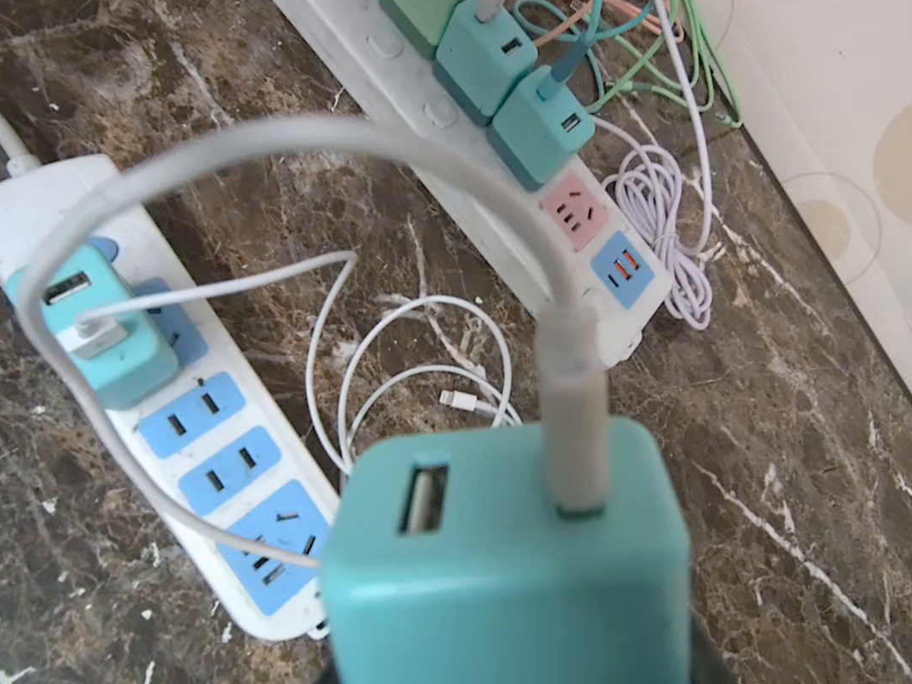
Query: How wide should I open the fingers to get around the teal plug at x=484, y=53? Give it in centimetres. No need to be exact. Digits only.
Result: 4
